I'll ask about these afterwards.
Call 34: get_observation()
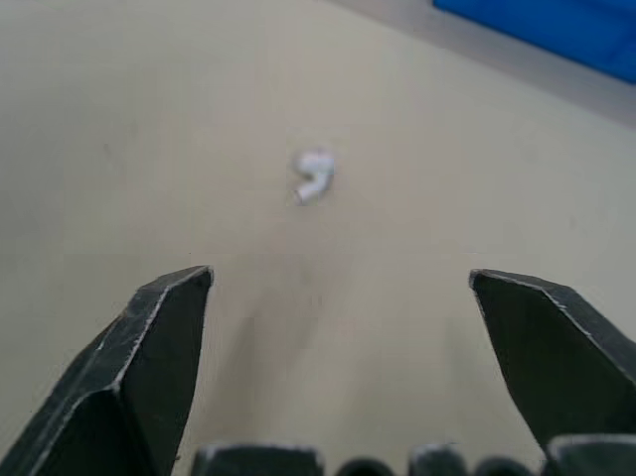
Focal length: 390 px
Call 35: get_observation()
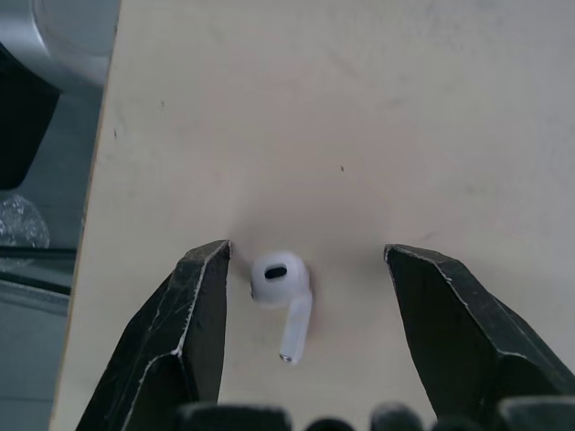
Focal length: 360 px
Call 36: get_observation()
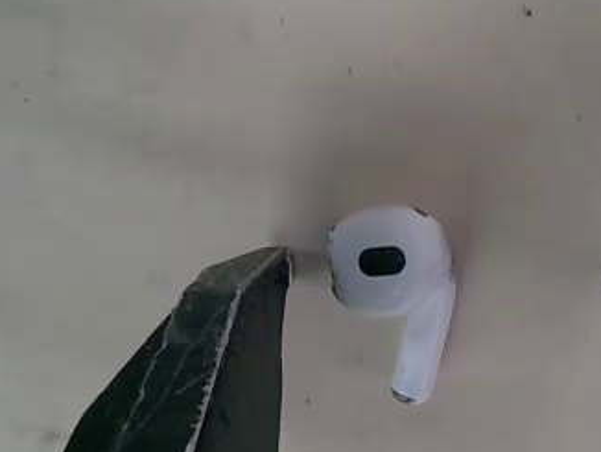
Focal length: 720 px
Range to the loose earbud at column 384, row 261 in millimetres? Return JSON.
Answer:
{"value_mm": 100}
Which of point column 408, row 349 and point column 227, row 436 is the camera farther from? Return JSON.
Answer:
{"value": "point column 408, row 349"}
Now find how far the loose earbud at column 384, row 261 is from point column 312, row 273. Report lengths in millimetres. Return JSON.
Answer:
{"value_mm": 13}
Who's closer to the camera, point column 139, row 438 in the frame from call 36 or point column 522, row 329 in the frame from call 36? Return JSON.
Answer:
{"value": "point column 139, row 438 in the frame from call 36"}
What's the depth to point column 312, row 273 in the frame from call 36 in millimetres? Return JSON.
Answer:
{"value_mm": 108}
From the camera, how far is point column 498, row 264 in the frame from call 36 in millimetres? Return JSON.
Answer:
{"value_mm": 103}
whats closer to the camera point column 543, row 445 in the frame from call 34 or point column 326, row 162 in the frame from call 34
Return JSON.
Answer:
{"value": "point column 543, row 445 in the frame from call 34"}
